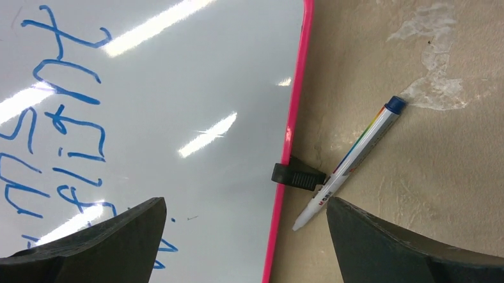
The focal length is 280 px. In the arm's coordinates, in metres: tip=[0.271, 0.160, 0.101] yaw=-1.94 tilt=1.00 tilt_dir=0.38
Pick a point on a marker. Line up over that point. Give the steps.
Marker: pixel (387, 116)
Spot straight below the gripper: (310, 186)
Error right in the image: about 0.041 m
Error up in the image: about 0.048 m
Image right, in the arm's axes = (cos(yaw), sin(yaw)) = (cos(-1.94), sin(-1.94)) = (-0.361, -0.933)
Image up, in the arm's axes = (-sin(yaw), cos(yaw)) = (0.933, -0.361)
Move = error right * image right + error up * image up = 0.041 * (-0.361, -0.933) + 0.048 * (0.933, -0.361) = (0.030, -0.056) m
Goal = tip + move = (0.271, 0.160) + (0.030, -0.056) = (0.301, 0.104) m
Length of the move = sqrt(0.030^2 + (-0.056)^2) = 0.064 m
Lined up before the move (within 0.02 m)? 0.064 >= 0.02, so no
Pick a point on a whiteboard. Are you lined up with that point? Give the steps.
Whiteboard: pixel (132, 91)
Spot straight below the gripper: (310, 186)
Error right in the image: about -0.099 m
Error up in the image: about 0.066 m
Image right, in the arm's axes = (cos(yaw), sin(yaw)) = (cos(-1.94), sin(-1.94)) = (-0.361, -0.933)
Image up, in the arm's axes = (-sin(yaw), cos(yaw)) = (0.933, -0.361)
Move = error right * image right + error up * image up = -0.099 * (-0.361, -0.933) + 0.066 * (0.933, -0.361) = (0.097, 0.069) m
Goal = tip + move = (0.271, 0.160) + (0.097, 0.069) = (0.368, 0.229) m
Length of the move = sqrt(0.097^2 + 0.069^2) = 0.119 m
Lined up (within 0.02 m)? 0.119 >= 0.02, so no
